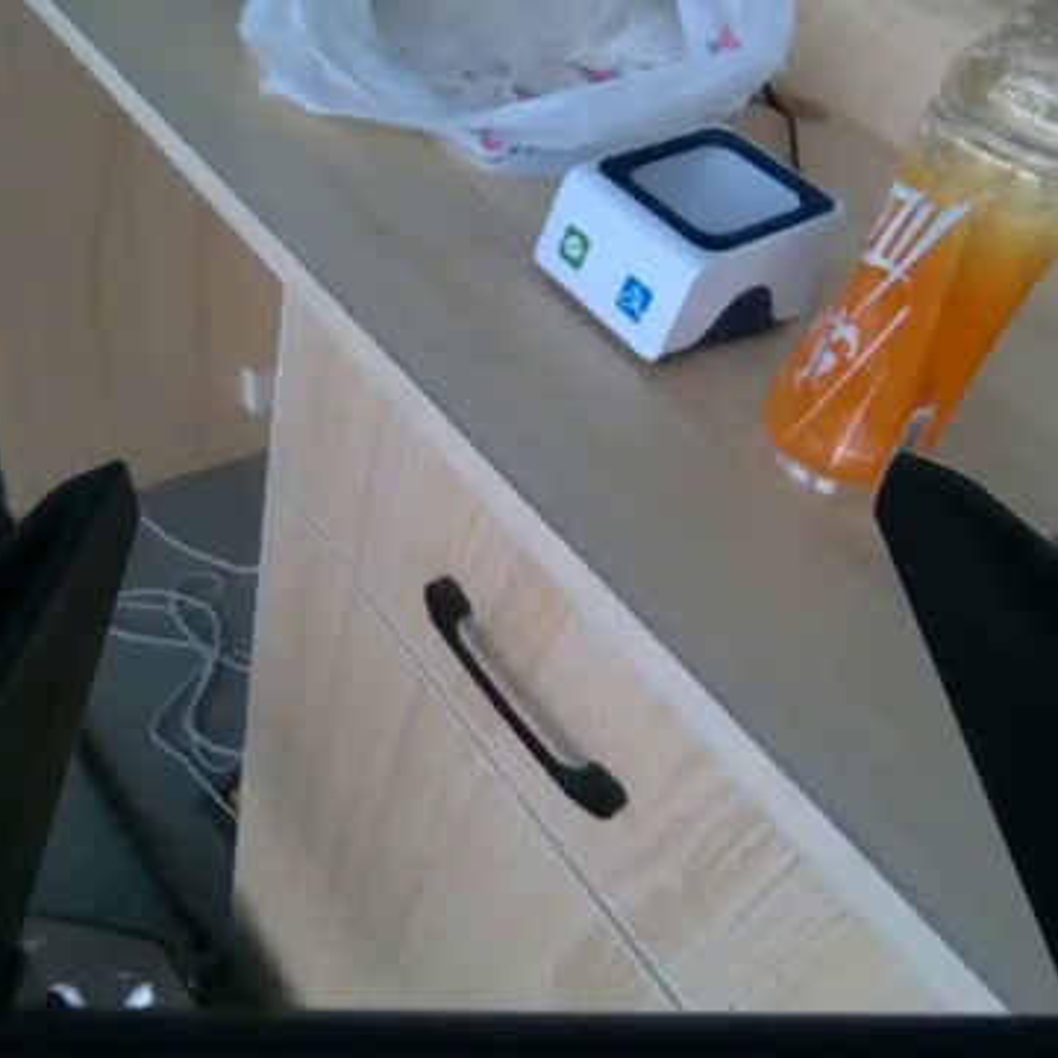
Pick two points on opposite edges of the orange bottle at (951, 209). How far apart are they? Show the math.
Actual size: about 6.0 cm
Opposite edges: (899, 172), (1044, 277)
Apparent size = sqrt((1044 - 899)^2 + (277 - 172)^2) = 179 px
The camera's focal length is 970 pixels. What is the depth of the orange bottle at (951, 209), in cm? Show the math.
Depth = focal length * actual size / apparent size = 970 * 6.0 / 179 = 32.5 cm
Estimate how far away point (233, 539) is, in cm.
167.3
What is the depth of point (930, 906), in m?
0.288
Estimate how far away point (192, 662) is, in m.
1.509
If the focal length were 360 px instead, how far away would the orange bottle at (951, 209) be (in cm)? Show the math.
Depth = focal length * actual size / apparent size = 360 * 6.0 / 179 = 12.1 cm
